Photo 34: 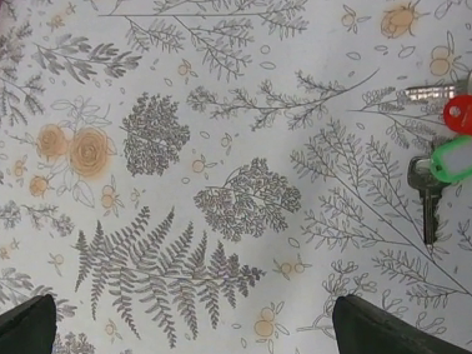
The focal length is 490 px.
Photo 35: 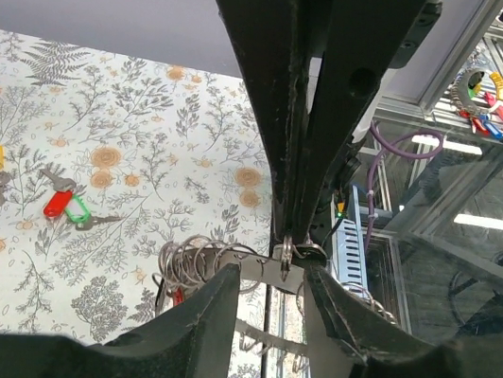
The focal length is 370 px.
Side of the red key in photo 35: left.
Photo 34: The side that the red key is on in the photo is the right.
